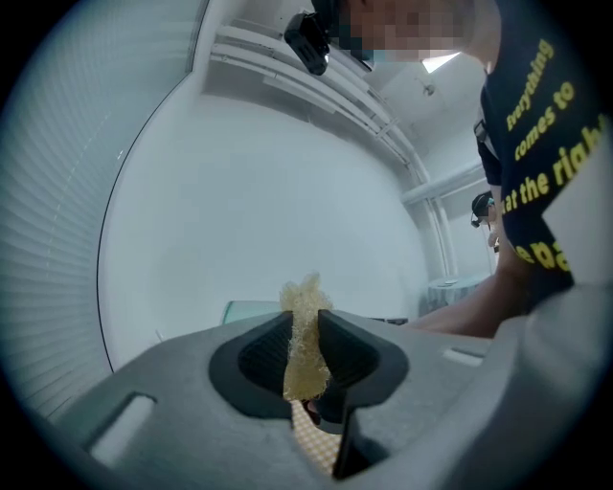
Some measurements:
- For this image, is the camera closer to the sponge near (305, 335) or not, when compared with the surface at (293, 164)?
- Yes.
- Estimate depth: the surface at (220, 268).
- 60.6 cm.
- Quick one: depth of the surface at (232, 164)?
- 74.0 cm.
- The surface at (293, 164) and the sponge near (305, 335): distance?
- 112.2 cm.
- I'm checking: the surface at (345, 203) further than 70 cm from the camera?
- Yes.
